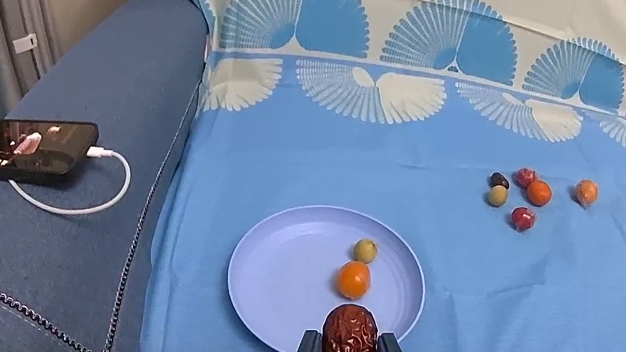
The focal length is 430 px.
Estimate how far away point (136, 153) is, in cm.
41.1
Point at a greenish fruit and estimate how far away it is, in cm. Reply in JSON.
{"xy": [364, 251], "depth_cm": 46.7}
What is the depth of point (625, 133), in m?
0.787
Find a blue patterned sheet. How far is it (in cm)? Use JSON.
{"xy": [537, 291], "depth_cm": 47.1}
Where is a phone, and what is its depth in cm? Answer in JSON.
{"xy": [19, 147], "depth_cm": 29.0}
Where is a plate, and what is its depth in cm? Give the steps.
Position in the image: (272, 279)
Edge pixels: (227, 291), (418, 262)
Span in pixels = √((418 - 227)² + (291 - 262)²) = 193 px
Real span ≈ 20.4 cm
Distance = focal length · real span / span in pixels = 430 · 20.4 / 193 = 45.5 cm
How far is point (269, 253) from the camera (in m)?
0.462
